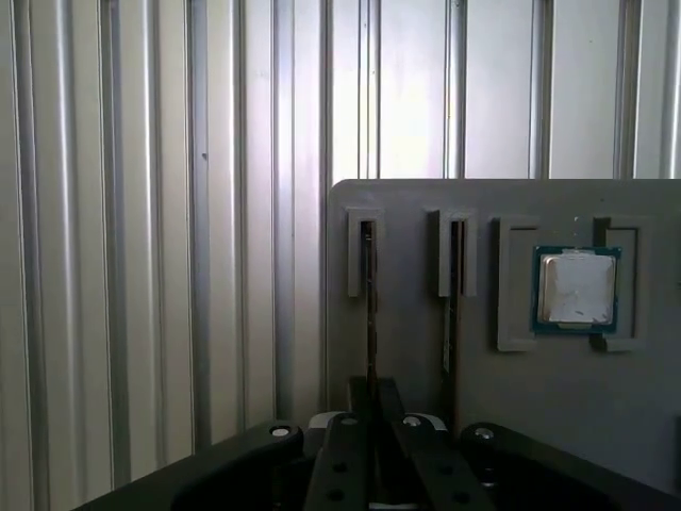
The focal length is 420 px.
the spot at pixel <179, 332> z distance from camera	0.198 m
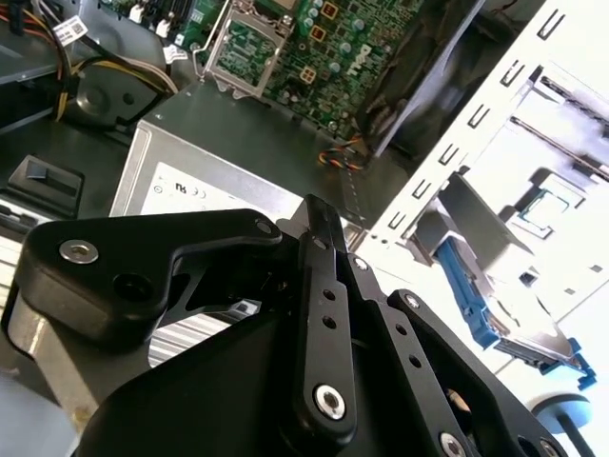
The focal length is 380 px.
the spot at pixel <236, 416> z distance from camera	0.060 m
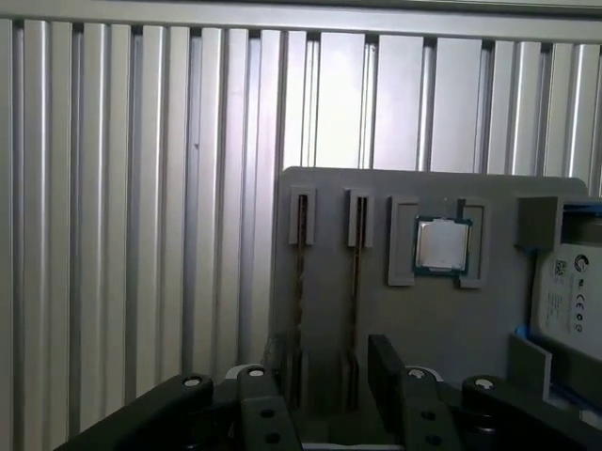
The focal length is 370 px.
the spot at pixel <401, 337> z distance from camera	0.250 m
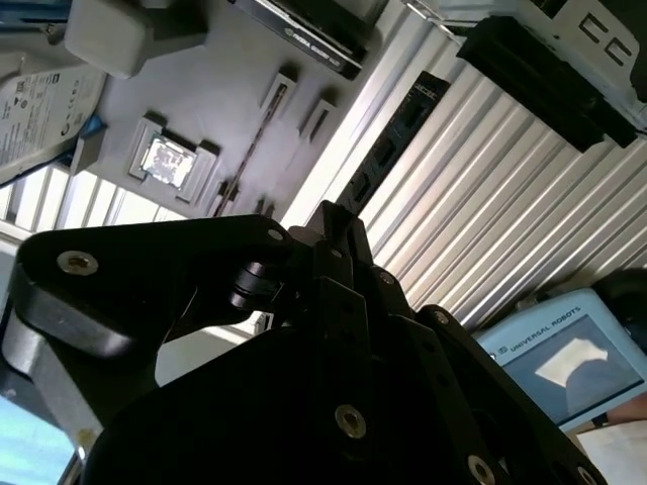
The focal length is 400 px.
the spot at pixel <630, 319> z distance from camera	0.409 m
